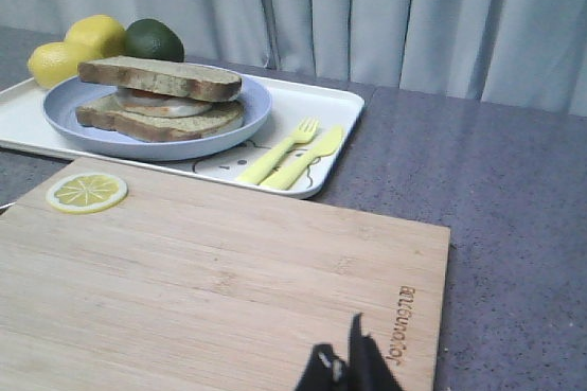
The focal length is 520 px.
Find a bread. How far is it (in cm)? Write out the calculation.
Pixel: (198, 82)
Edge pixels: (80, 64), (240, 88)
Span in the image = √((240 − 80)² + (88 − 64)²) = 162 px
Physical span ≈ 15.5 cm
Depth = focal length × physical span / span in the image = 520 × 15.5 / 162 = 49.8 cm
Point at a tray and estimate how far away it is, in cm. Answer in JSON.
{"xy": [27, 131], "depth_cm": 53.0}
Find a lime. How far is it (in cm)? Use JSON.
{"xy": [149, 38], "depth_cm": 62.7}
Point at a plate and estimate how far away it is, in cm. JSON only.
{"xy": [71, 92], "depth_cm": 55.9}
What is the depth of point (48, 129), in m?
0.538
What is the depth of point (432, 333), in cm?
32.2
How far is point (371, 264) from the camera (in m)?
0.371
